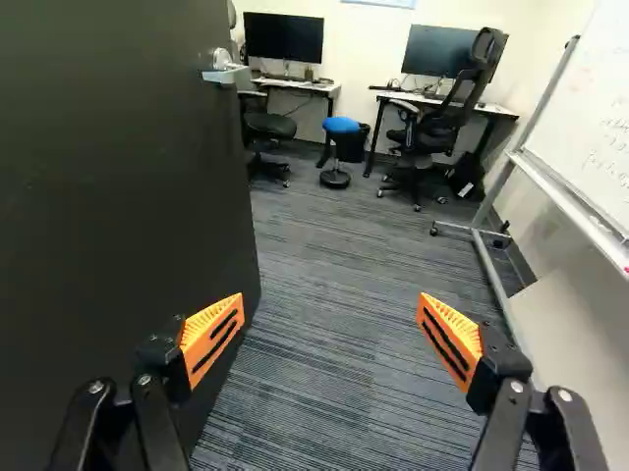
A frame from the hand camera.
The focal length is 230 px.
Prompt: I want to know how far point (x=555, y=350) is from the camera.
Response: 0.963 m

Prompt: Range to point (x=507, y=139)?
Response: 2.114 m

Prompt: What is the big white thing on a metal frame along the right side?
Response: A whiteboard

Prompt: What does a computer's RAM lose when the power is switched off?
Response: The data stored in it

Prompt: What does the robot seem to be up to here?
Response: It seems to be moving past a dark door or panel into an office, with its gripper open and empty.

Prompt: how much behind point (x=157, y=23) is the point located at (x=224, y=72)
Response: 0.134 m

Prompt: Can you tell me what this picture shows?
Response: A robot gripper with two orange fingers faces an office with desks, monitors and chairs, with a large dark panel on the left and a whiteboard on the right.

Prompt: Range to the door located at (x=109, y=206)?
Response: 0.348 m

